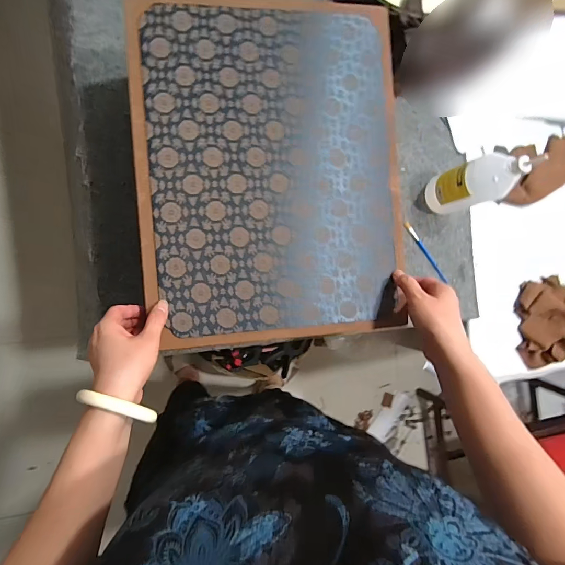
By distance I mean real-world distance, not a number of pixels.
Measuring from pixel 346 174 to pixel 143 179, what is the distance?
0.877 feet

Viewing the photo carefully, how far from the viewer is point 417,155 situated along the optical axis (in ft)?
2.325

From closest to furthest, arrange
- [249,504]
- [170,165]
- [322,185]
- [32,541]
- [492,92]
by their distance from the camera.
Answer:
[249,504] < [32,541] < [170,165] < [322,185] < [492,92]

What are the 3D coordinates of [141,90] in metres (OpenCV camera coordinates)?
(-0.176, -0.238, 0.421)

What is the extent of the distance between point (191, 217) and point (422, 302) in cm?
30.1

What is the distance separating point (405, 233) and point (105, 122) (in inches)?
22.60

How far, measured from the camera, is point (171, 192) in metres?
0.424

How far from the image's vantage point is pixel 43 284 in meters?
1.375

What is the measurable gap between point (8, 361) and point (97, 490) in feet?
4.980

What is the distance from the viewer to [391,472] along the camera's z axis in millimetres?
243

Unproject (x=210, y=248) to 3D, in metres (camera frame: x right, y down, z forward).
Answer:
(-0.092, -0.044, 0.433)

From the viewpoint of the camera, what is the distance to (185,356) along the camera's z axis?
4.062 feet

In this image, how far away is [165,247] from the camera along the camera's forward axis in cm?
42.1

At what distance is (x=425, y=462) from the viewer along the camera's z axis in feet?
4.821

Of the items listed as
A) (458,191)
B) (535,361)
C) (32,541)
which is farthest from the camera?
(535,361)

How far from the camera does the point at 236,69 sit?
448 millimetres

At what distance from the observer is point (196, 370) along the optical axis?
1247 millimetres

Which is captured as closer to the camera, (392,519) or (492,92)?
(392,519)

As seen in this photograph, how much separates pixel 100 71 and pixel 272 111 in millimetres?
331

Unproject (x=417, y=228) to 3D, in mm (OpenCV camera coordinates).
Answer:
(257, -103, 690)

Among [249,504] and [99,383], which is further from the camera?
[99,383]

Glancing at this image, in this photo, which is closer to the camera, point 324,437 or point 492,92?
point 324,437

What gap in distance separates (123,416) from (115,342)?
76mm
